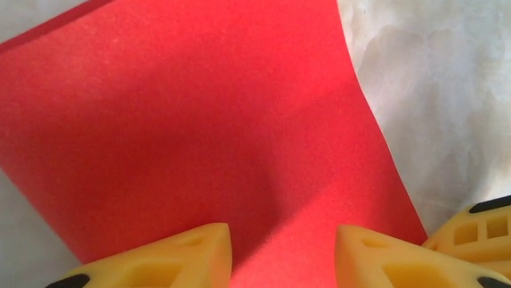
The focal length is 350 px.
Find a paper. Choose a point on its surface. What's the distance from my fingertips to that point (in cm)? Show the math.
Where the fingertips would meet: pixel (282, 240), depth ≈ 9.4 cm
Paper: pixel (197, 119), depth ≈ 8.9 cm
Ahead = object depth - fingertip depth = 8.9 - 9.4 = -0.5 cm
Right of the fingertips ≈ -2.2 cm
Down from the fingertips ≈ -3.2 cm
Straight-line distance = √(ahead² + right² + down²) = √((-0.5)² + (-2.2)² + (-3.2)²) = 3.9 cm
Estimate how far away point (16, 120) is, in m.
0.067
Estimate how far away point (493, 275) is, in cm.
6.4
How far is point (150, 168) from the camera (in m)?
0.083
